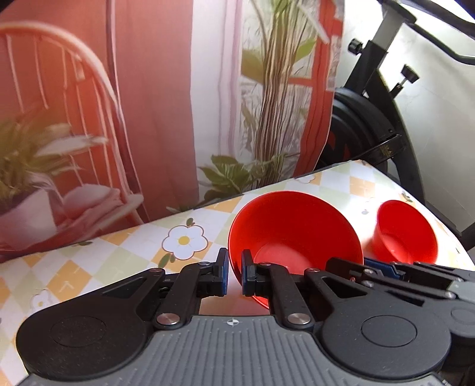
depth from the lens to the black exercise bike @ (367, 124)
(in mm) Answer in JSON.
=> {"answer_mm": 549}
